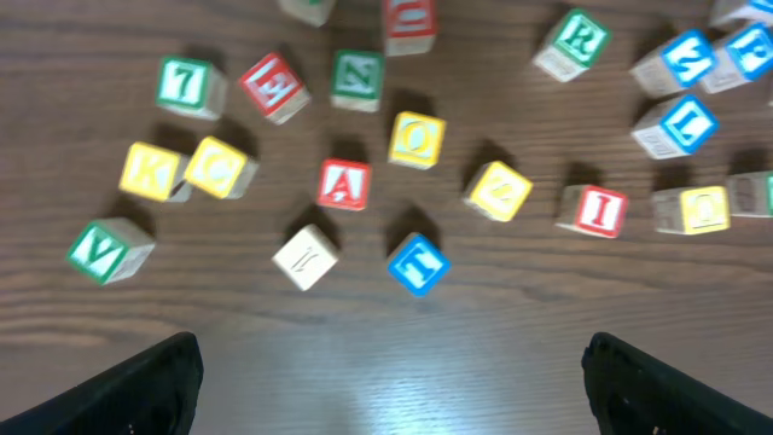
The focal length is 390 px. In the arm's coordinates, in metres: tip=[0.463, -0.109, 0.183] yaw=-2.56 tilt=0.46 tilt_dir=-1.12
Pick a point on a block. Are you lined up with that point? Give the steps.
Block: at (111, 248)
Spot straight below the gripper: (371, 265)
Error right in the image ≈ -0.163 m
Error up in the image ≈ 0.014 m
Image right, in the arm's axes = (cos(yaw), sin(yaw)) = (cos(-2.56), sin(-2.56)) = (-0.836, -0.549)
Image up, in the arm's axes = (-sin(yaw), cos(yaw)) = (0.549, -0.836)
Move = error right * image right + error up * image up = -0.163 * (-0.836, -0.549) + 0.014 * (0.549, -0.836) = (0.144, 0.078) m
New position = tip + move = (0.463, -0.109) + (0.144, 0.078) = (0.607, -0.031) m
Length of the move = sqrt(0.144^2 + 0.078^2) = 0.164 m
Lined up (within 0.02 m)? 0.164 >= 0.02, so no
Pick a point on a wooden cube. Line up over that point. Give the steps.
Wooden cube: at (191, 91)
Spot straight below the gripper: (371, 265)
Error right in the image ≈ -0.113 m
Error up in the image ≈ 0.112 m
Image right, in the arm's axes = (cos(yaw), sin(yaw)) = (cos(-2.56), sin(-2.56)) = (-0.836, -0.549)
Image up, in the arm's axes = (-sin(yaw), cos(yaw)) = (0.549, -0.836)
Move = error right * image right + error up * image up = -0.113 * (-0.836, -0.549) + 0.112 * (0.549, -0.836) = (0.156, -0.032) m
New position = tip + move = (0.463, -0.109) + (0.156, -0.032) = (0.619, -0.141) m
Length of the move = sqrt(0.156^2 + (-0.032)^2) = 0.159 m
Already lined up (within 0.02 m)? 0.159 >= 0.02, so no
